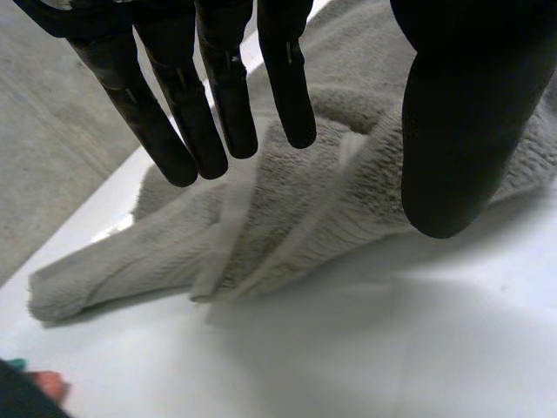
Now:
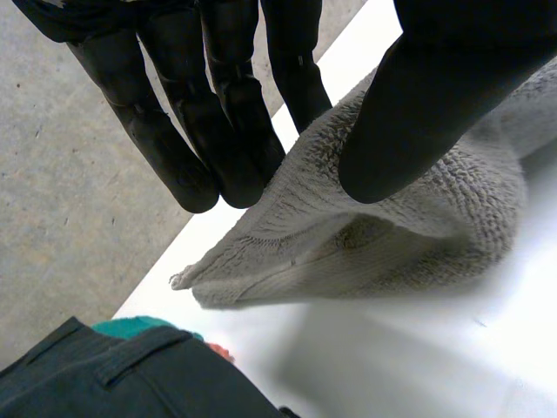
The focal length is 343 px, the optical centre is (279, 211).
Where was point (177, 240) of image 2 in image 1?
[31, 258]
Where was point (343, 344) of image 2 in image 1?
[211, 337]
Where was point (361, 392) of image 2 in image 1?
[230, 392]
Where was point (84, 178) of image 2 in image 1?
out of view
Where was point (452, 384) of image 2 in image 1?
[338, 358]
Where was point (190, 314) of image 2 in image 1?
[25, 340]
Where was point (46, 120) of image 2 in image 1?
out of view
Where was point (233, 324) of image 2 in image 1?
[78, 339]
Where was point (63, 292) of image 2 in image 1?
out of view
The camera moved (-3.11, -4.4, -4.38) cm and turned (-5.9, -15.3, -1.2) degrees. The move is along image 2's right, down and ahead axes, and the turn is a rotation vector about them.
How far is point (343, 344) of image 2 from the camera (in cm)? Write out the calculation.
In image 1: (211, 337)
Lens distortion: small
Corrected for the turn = (211, 337) rotated by (5.9, 15.3, 1.2) degrees = (302, 296)
Disparity in y = 296 − 344 = -48 px
Pixels from centre = 296 − 211 = 85 px
Depth = (focal length × move down − pixels from centre × move ahead) / disparity = (343 × (-4.4) − 85 × (-4.38)) / (-48) = (-1509.2 − (-372.3)) / (-48) = -1136.9 / (-48) = 23.7 cm
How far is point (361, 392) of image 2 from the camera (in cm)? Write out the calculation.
In image 1: (230, 392)
Lens distortion: small
Corrected for the turn = (230, 392) rotated by (5.9, 15.3, 1.2) degrees = (319, 348)
Disparity in y = 348 − 392 = -44 px
Pixels from centre = 348 − 211 = 137 px
Depth = (focal length × move down − pixels from centre × move ahead) / disparity = (343 × (-4.4) − 137 × (-4.38)) / (-44) = (-1509.2 − (-600.06)) / (-44) = -909.14 / (-44) = 20.7 cm
